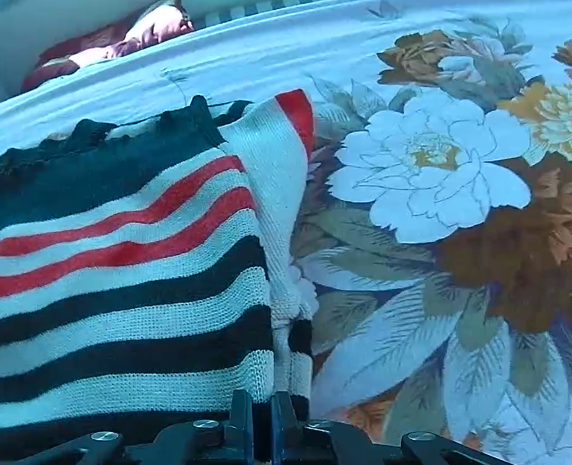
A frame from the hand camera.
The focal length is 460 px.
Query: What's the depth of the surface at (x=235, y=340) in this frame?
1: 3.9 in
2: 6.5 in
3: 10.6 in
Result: 2
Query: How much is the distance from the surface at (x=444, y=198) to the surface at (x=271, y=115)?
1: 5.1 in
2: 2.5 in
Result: 1
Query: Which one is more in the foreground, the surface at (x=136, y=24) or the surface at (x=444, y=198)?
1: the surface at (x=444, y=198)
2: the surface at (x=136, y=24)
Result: 1
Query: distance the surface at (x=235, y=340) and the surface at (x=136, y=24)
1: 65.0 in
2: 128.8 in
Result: 1
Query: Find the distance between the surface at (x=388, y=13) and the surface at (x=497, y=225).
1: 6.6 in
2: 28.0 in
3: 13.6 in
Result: 3
